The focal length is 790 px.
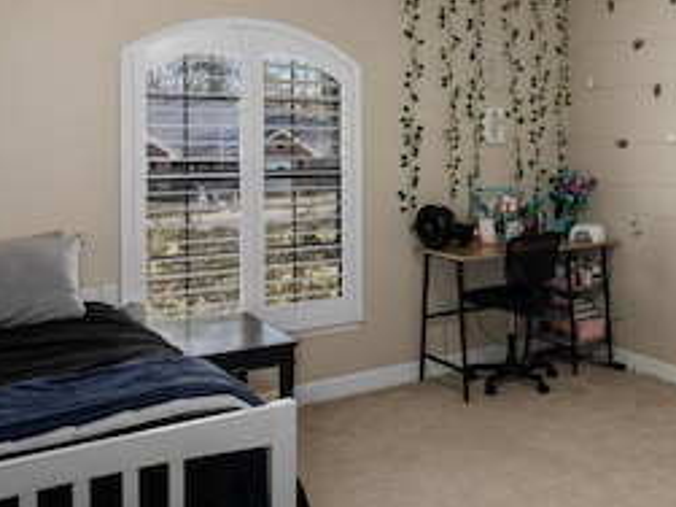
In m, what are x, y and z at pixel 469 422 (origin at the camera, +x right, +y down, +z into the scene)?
(0.66, 0.82, 3.95)

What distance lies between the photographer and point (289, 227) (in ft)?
14.2

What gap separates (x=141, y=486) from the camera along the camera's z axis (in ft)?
6.68

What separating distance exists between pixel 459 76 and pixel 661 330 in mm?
1892

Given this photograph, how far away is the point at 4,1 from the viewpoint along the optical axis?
144 inches

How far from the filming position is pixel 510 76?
15.5 feet

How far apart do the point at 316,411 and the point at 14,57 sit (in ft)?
7.04

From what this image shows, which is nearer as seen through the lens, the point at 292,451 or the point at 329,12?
the point at 292,451

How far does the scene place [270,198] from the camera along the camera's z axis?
4.27 meters

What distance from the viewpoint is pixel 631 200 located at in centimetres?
452

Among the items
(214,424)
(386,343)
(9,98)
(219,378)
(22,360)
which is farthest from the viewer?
(386,343)

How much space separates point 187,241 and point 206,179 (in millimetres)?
308

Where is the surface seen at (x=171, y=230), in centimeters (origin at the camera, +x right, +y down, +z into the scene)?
(-75, -13, 407)

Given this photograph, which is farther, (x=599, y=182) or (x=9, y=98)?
(x=599, y=182)

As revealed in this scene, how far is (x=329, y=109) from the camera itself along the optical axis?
4.32 meters

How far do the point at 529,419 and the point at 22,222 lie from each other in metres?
2.44

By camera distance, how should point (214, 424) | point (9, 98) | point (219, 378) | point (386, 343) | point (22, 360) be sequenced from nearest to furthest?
point (214, 424) < point (219, 378) < point (22, 360) < point (9, 98) < point (386, 343)

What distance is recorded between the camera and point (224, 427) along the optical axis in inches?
81.1

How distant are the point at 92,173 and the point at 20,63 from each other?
1.80 feet

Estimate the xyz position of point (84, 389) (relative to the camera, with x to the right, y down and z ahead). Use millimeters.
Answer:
(-631, 343, 2365)

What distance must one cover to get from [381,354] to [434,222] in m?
0.80

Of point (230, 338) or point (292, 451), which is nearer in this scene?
point (292, 451)

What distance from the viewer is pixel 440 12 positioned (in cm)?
447
